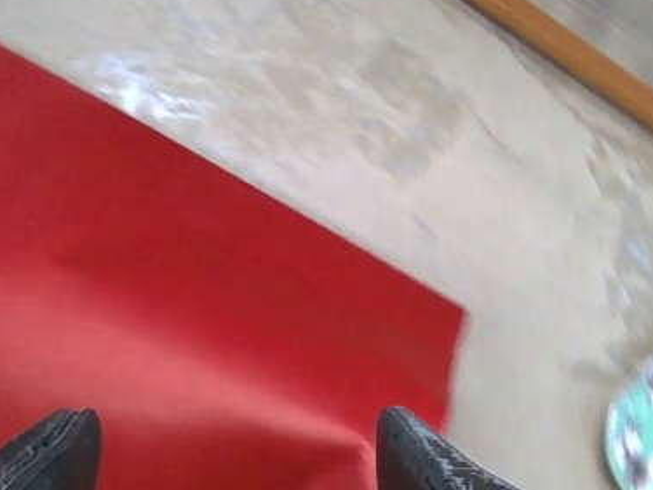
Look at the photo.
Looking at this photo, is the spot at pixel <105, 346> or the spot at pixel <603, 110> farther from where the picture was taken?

the spot at pixel <603, 110>

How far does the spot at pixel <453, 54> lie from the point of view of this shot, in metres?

about 0.499 m

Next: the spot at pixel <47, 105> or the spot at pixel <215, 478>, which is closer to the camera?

the spot at pixel <215, 478>

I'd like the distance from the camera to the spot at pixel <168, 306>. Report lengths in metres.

about 0.258 m

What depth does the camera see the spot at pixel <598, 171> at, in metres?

about 0.499 m

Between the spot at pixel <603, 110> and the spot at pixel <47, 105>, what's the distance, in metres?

about 0.362 m

